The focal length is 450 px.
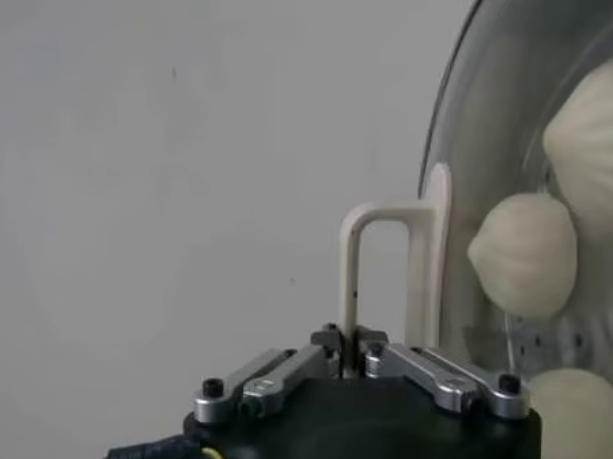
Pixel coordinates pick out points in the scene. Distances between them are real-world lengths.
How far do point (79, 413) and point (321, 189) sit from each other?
415mm

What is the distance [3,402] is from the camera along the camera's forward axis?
0.576m

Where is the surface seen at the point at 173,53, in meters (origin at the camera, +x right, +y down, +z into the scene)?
(-0.142, -0.187, 0.483)

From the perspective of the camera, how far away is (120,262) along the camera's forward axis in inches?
20.85

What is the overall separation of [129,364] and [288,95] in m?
0.370

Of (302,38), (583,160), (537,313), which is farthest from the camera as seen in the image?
(302,38)

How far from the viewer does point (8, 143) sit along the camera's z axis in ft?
1.723

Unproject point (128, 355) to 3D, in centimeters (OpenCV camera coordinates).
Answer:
(-21.5, 15.2, 54.6)

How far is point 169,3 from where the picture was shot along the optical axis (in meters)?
0.474

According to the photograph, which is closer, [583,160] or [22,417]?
[583,160]

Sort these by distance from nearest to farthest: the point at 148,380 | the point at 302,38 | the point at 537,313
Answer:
the point at 537,313
the point at 302,38
the point at 148,380

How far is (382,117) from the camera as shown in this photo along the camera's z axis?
0.482 meters

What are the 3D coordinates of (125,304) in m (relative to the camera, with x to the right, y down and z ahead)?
(-0.214, 0.090, 0.537)

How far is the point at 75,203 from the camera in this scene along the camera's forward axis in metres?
0.527

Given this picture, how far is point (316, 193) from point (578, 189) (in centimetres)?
32.6

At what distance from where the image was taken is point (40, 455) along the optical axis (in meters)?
0.580

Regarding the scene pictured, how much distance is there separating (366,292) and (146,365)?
0.921 feet

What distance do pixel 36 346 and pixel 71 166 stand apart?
23.1 centimetres

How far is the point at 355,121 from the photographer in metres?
0.484

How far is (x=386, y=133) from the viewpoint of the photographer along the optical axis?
0.485 m

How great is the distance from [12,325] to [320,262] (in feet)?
1.280

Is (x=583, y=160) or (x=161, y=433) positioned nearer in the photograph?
(x=583, y=160)

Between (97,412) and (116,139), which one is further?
(97,412)
